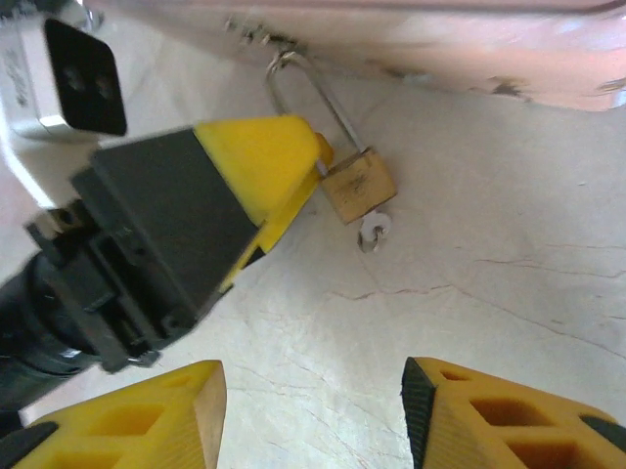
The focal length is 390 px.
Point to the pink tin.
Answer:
(440, 40)

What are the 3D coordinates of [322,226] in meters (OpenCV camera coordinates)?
(0.008, -0.005, 0.215)

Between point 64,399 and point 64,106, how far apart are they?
0.402m

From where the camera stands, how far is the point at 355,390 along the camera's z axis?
20.6 centimetres

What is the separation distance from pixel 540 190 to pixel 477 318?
0.197 ft

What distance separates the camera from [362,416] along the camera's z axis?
0.669 feet

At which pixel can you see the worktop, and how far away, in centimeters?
[469, 294], 17.1 centimeters

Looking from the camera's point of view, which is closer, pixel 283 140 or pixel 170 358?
pixel 283 140

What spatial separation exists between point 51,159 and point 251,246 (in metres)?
0.093

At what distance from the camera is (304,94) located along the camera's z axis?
21.9cm

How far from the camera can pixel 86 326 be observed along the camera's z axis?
0.413ft

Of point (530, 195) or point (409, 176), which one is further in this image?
point (409, 176)

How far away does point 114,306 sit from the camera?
12.5cm

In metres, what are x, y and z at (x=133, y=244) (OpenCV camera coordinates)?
(-0.053, 0.003, 0.117)

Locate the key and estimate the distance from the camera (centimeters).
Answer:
(374, 232), 19.7 centimeters

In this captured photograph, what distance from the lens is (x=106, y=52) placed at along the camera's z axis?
0.556ft

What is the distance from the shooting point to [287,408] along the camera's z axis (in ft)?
0.768

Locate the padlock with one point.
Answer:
(359,185)

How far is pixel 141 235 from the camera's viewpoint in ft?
0.370

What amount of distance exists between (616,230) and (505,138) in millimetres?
54
